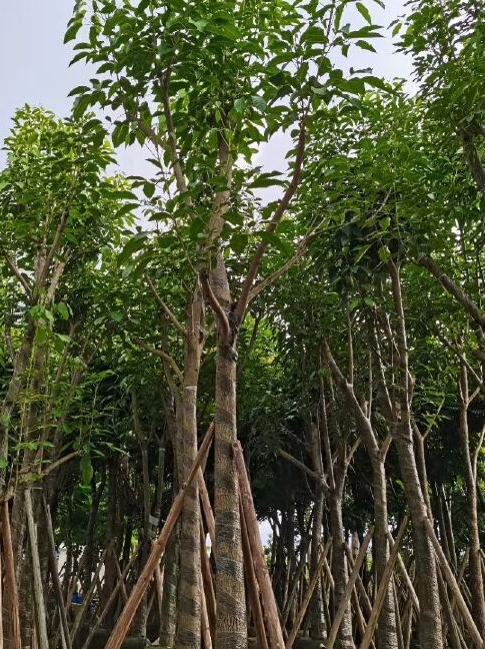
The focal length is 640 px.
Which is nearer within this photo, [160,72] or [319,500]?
[160,72]

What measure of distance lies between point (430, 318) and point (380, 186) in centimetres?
233

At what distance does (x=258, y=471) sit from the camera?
11.8 m

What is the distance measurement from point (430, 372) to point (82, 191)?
507cm

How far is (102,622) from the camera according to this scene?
11488 mm

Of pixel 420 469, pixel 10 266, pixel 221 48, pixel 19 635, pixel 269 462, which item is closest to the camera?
pixel 221 48

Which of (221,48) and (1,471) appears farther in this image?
(1,471)

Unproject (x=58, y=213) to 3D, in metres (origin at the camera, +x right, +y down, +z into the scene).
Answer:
(-1.71, -1.03, 6.01)

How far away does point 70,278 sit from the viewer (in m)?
6.90

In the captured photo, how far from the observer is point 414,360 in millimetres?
8161

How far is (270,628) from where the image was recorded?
3.44 metres

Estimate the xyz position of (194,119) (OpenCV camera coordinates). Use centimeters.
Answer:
(-31, -134, 423)

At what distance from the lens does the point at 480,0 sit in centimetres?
459

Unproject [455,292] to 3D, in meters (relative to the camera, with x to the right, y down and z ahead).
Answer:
(1.59, -0.24, 4.81)

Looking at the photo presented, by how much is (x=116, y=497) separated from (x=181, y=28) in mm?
9650

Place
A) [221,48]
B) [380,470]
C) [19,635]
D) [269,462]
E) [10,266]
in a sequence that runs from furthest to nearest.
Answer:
[269,462], [380,470], [10,266], [19,635], [221,48]

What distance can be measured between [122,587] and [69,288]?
5.35m

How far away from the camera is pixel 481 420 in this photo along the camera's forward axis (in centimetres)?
1058

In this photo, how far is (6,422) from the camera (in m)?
5.15

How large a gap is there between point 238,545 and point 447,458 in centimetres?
841

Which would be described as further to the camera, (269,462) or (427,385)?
(269,462)

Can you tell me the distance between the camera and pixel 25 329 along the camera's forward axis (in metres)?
6.22

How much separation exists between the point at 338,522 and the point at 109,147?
5499 millimetres
